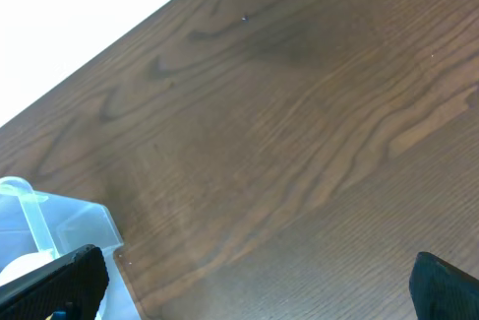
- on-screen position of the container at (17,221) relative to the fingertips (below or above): Above
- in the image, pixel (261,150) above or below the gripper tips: Above
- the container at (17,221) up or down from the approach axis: Down
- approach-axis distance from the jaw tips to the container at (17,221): 22.5 centimetres
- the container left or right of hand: Left
